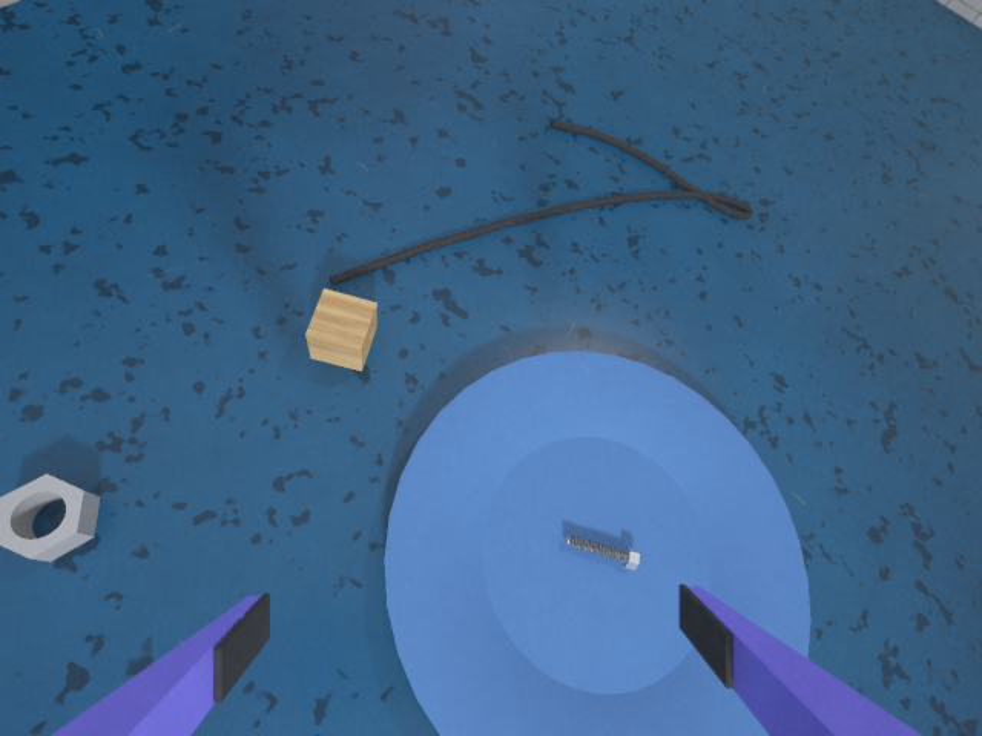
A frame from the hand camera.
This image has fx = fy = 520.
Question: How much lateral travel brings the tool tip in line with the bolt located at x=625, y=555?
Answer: Probably 0.07 m right.

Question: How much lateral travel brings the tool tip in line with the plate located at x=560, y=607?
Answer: Probably 0.04 m right.

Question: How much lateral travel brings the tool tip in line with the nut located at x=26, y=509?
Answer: Probably 0.16 m left.

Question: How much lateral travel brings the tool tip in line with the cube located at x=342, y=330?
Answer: Probably 0.06 m left.

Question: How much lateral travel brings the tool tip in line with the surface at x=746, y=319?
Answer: Probably 0.16 m right.

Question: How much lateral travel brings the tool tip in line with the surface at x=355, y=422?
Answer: Probably 0.05 m left.

